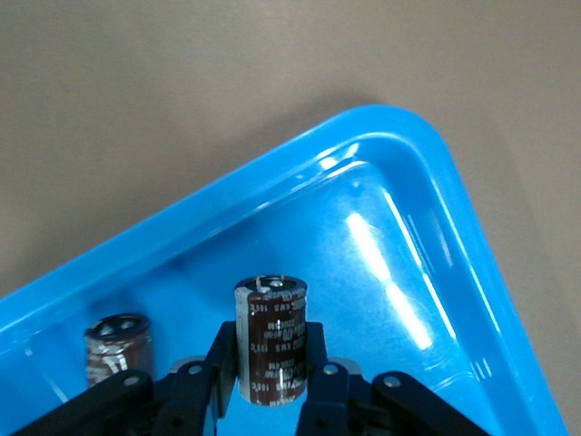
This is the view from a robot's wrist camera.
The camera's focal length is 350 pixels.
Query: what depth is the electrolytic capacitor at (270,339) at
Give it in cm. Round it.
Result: about 14 centimetres
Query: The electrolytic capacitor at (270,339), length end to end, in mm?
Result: about 51 millimetres
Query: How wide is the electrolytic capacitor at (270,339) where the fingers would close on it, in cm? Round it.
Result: about 3 centimetres
